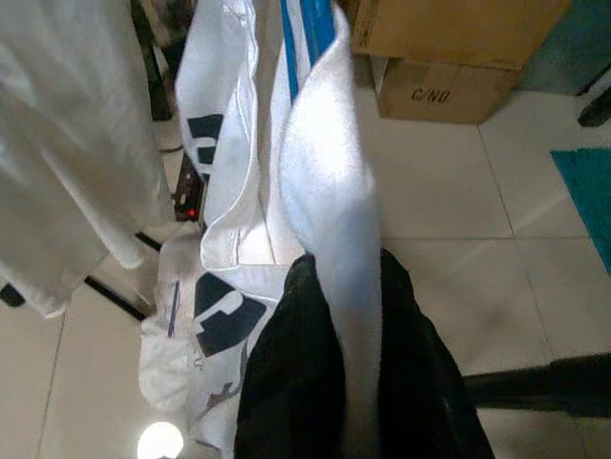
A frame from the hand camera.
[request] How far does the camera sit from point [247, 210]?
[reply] roughly 16.0 cm
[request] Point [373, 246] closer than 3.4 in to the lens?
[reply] yes
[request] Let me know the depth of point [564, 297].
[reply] roughly 90.1 cm
